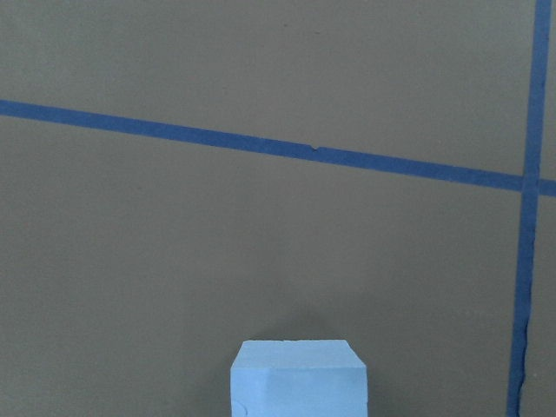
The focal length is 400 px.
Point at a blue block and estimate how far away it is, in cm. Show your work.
Pixel: (284, 378)
Edge pixels: (231, 378), (366, 378)
Apparent size = 366 - 231 = 135 px
Real size ≈ 5.8 cm
Depth = focal length × real size / apparent size = 400 × 5.8 / 135 = 17.2 cm
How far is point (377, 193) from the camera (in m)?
0.250
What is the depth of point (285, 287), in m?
0.244
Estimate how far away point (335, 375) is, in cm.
17.1
